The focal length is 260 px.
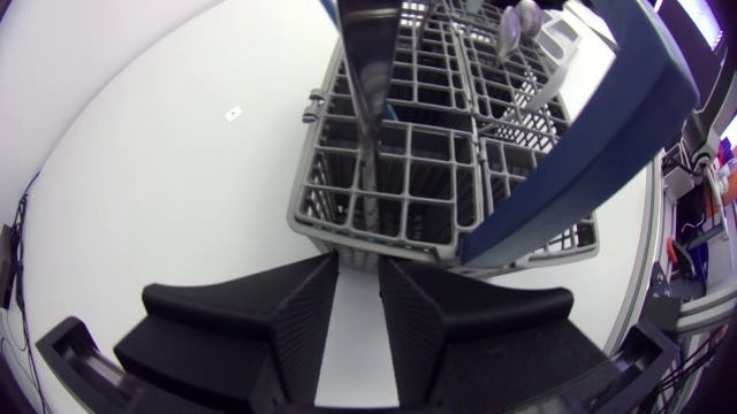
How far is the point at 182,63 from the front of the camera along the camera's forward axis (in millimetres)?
317

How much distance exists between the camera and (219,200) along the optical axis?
8.72 inches

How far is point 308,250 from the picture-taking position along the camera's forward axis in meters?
0.205

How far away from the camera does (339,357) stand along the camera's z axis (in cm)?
17.0

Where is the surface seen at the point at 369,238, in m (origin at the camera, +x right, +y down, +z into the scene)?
(0.005, 0.020, 0.103)

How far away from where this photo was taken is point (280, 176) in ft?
0.764

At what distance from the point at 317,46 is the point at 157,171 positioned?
0.853 feet

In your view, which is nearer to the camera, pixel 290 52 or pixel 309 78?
pixel 309 78

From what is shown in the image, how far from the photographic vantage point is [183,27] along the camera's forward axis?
377 millimetres

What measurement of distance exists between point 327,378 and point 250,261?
11.5cm

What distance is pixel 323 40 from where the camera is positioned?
32.2 centimetres

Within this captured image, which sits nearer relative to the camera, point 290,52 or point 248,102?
point 248,102

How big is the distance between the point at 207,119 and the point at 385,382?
1.055ft

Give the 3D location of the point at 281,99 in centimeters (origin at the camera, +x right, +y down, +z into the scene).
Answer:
(-8.5, -9.9, 27.3)

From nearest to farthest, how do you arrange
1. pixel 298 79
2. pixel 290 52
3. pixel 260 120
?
pixel 260 120 < pixel 298 79 < pixel 290 52

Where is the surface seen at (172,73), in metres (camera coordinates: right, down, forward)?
(-0.296, -0.183, 0.309)

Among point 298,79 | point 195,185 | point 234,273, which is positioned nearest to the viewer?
point 234,273

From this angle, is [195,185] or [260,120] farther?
[260,120]

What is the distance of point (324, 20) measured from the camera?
0.349 meters

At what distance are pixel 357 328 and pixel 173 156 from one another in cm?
26.2

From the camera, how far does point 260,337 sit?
39mm

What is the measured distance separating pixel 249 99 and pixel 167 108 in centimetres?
13.3

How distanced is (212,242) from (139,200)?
0.123 m
